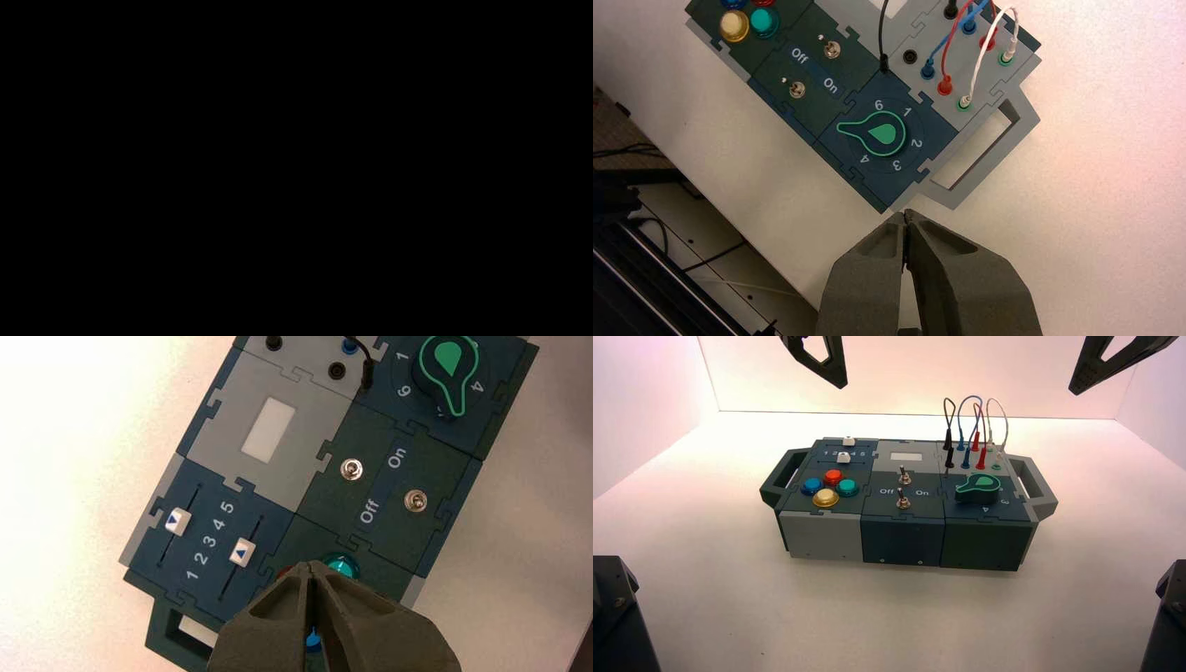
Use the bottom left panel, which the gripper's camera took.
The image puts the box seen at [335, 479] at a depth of 28.1 cm.
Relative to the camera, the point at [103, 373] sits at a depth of 38.8 cm.
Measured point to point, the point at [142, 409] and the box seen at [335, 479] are 23.2 cm apart.
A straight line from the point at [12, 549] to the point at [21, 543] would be 1.2 cm long.
